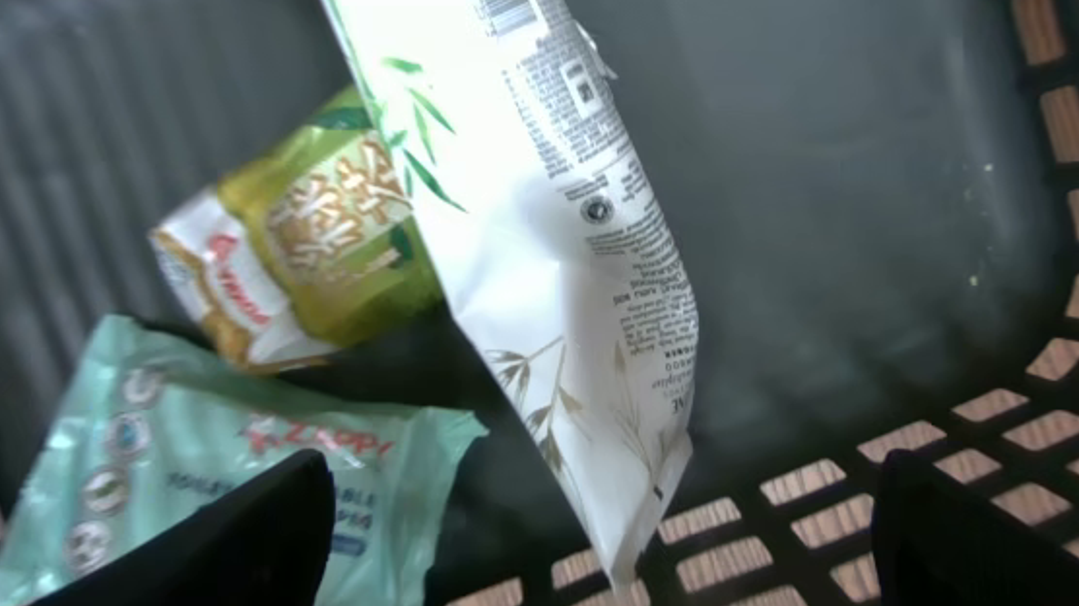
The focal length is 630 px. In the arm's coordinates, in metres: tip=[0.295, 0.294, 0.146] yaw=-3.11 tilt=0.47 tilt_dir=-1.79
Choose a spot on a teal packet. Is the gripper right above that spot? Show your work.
Teal packet: pixel (173, 426)
Going straight down, the gripper lands at: (555, 391)
Gap right in the picture ≈ -0.111 m
Gap up in the picture ≈ -0.016 m
Picture right, in the arm's axes = (cos(yaw), sin(yaw)) = (cos(-3.11), sin(-3.11)) = (-1.000, -0.032)
Picture up, in the arm's axes = (-sin(yaw), cos(yaw)) = (0.032, -1.000)
Move = gap right × picture right + gap up × picture up = -0.111 × (-1.000, -0.032) + (-0.016) × (0.032, -1.000) = (0.110, 0.020) m
Target = tip + move = (0.295, 0.294) + (0.110, 0.020) = (0.405, 0.314) m
Distance to move = √(0.110² + 0.020²) = 0.112 m
Lined up (within 0.02 m)? 0.112 ≥ 0.02, so no
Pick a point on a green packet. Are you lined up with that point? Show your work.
Green packet: pixel (294, 261)
Going straight down, the gripper lands at: (555, 391)
Gap right in the picture ≈ -0.072 m
Gap up in the picture ≈ 0.033 m
Picture right, in the arm's axes = (cos(yaw), sin(yaw)) = (cos(-3.11), sin(-3.11)) = (-1.000, -0.032)
Picture up, in the arm's axes = (-sin(yaw), cos(yaw)) = (0.032, -1.000)
Move = gap right × picture right + gap up × picture up = -0.072 × (-1.000, -0.032) + 0.033 × (0.032, -1.000) = (0.073, -0.031) m
Target = tip + move = (0.295, 0.294) + (0.073, -0.031) = (0.368, 0.263) m
Distance to move = √(0.073² + (-0.031)²) = 0.079 m
Lined up (within 0.02 m)? 0.079 ≥ 0.02, so no
